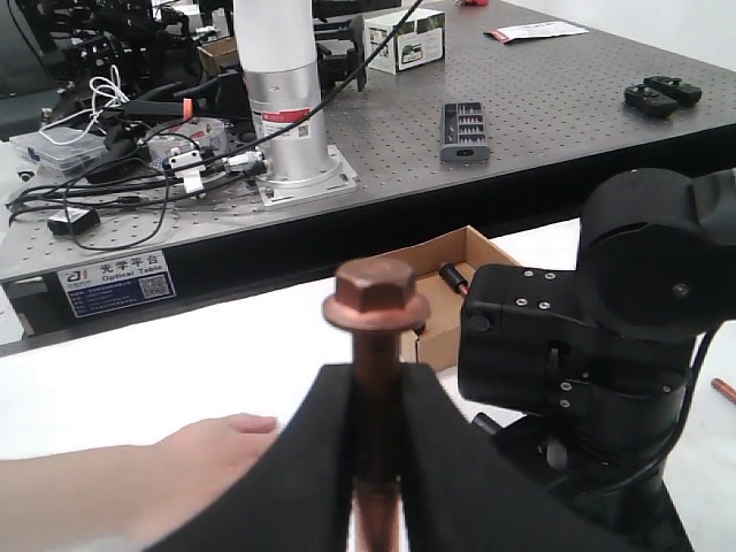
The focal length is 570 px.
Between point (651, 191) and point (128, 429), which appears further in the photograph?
point (128, 429)

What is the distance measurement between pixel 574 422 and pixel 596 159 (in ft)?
1.92

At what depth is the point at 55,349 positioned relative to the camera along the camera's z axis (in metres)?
0.61

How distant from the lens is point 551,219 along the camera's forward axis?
30.45 inches

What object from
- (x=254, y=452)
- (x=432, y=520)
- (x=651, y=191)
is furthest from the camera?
(x=254, y=452)

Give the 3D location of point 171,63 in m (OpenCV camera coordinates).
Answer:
(-0.393, -0.375, 1.141)

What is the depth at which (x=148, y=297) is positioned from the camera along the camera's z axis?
0.70 meters

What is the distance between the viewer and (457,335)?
0.52 meters

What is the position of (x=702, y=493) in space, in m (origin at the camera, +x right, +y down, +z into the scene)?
(0.241, 0.175, 0.414)

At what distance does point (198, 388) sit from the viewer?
21.43 inches

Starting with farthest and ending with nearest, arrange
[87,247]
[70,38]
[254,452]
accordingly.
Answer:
[70,38] > [87,247] > [254,452]

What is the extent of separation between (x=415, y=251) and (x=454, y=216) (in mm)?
147

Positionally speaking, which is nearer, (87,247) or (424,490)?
(424,490)

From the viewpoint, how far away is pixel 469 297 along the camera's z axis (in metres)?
0.28

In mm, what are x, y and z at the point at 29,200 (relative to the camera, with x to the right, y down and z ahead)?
(-459, -69, 775)

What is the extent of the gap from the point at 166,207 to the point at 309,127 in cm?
21.1

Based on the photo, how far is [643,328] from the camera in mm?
238

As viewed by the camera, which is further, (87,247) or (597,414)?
(87,247)

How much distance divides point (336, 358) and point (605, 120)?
0.59m

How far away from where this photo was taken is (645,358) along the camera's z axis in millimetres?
253

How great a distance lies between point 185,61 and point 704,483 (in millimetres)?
1102

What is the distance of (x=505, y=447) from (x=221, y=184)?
1.801ft

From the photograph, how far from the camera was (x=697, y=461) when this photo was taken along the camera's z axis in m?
0.44
